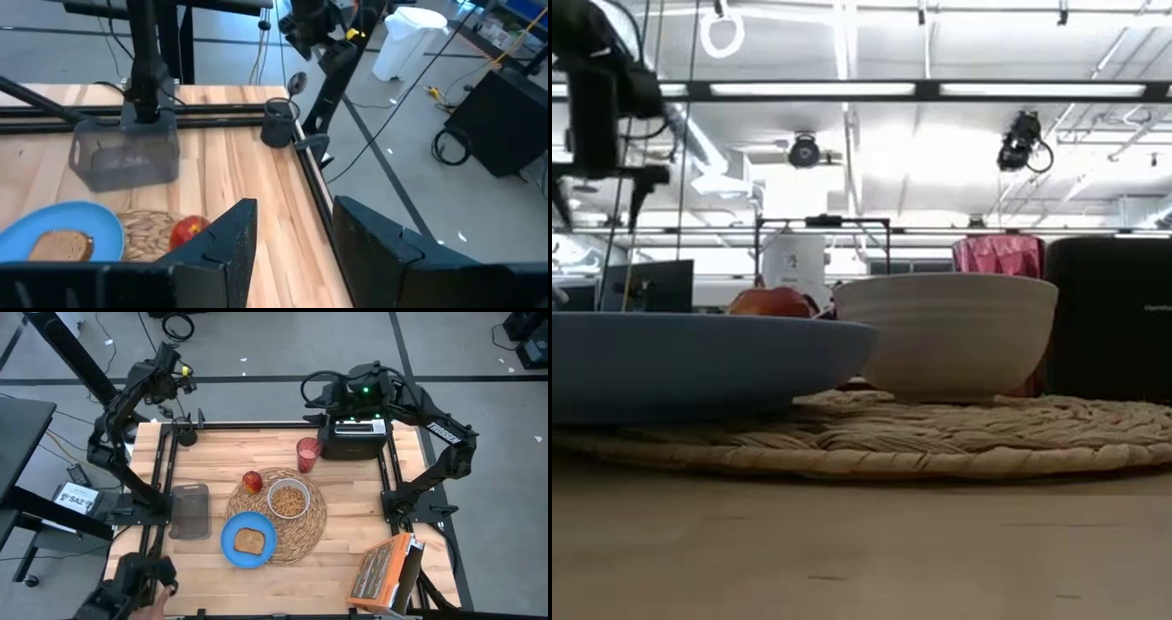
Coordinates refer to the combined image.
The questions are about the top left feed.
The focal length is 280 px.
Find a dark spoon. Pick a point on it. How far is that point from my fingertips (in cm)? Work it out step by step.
Where the fingertips would meet: at (299, 203), depth: about 10.9 cm
Dark spoon: at (294, 83), depth: about 71.5 cm
Forward = object depth - fingertip depth = 71.5 - 10.9 = 60.6 cm
Right of the fingertips: about 4.8 cm
Down from the fingertips: about -20.5 cm
Straight-line distance = sqrt(forward^2 + right^2 + down^2) = sqrt(60.6^2 + 4.8^2 + (-20.5)^2) = 64.2 cm
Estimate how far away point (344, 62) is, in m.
0.500
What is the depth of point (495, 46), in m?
3.751
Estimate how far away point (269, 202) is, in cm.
62.1
